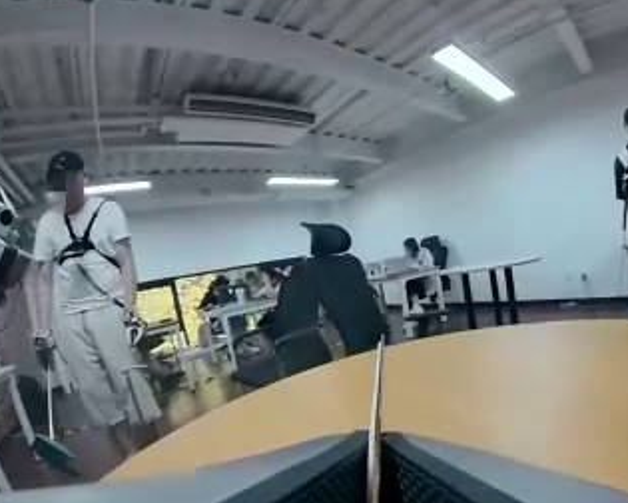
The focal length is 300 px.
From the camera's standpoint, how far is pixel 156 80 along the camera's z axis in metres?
2.696

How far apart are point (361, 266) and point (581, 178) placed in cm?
298.3

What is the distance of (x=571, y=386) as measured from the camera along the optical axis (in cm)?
27.9

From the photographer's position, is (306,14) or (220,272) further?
(220,272)

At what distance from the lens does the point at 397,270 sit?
145.71 inches

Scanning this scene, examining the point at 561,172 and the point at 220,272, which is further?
the point at 220,272

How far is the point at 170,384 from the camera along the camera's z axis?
345.7cm

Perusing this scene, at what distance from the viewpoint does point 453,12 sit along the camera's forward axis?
2142 millimetres

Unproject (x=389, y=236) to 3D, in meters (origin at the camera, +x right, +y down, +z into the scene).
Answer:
(1.318, -0.281, 5.198)

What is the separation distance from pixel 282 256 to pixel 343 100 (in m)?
3.005

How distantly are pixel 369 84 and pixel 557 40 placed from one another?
211.9 cm

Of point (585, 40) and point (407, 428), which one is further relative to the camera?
point (585, 40)

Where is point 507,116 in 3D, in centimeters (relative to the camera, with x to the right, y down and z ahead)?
(236.3, -181.6, 321.9)

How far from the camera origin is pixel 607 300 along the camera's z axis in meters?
2.347

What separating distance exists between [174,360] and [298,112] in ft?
11.343

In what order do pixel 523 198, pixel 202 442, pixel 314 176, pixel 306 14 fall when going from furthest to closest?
1. pixel 314 176
2. pixel 523 198
3. pixel 306 14
4. pixel 202 442

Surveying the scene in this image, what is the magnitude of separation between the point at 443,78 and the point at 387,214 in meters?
2.467

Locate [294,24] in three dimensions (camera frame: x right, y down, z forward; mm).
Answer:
(-243, -1896, 2311)

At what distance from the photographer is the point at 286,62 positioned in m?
2.396

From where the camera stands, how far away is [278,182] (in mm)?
4671

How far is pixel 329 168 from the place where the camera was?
5.454 m

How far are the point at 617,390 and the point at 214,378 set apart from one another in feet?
12.705

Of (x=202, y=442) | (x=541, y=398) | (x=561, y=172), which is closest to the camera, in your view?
(x=541, y=398)
